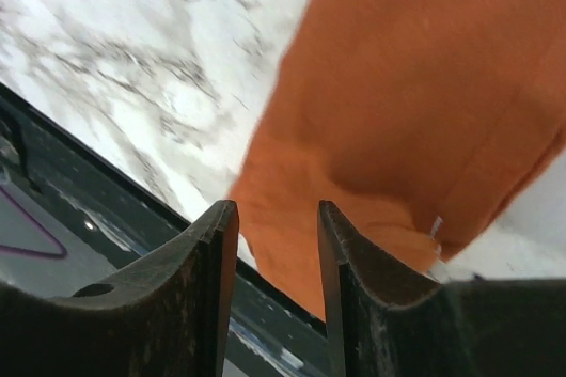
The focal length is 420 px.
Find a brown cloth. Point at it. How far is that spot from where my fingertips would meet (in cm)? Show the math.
Where the fingertips would meet: pixel (277, 209), depth: about 14.9 cm
Brown cloth: pixel (462, 38), depth: about 11.1 cm
Forward = object depth - fingertip depth = 11.1 - 14.9 = -3.8 cm
Right of the fingertips: about 5.1 cm
Down from the fingertips: about -5.0 cm
Distance = sqrt(forward^2 + right^2 + down^2) = sqrt((-3.8)^2 + 5.1^2 + (-5.0)^2) = 8.1 cm
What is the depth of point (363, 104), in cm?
14.0
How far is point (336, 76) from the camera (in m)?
0.141
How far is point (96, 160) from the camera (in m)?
0.312
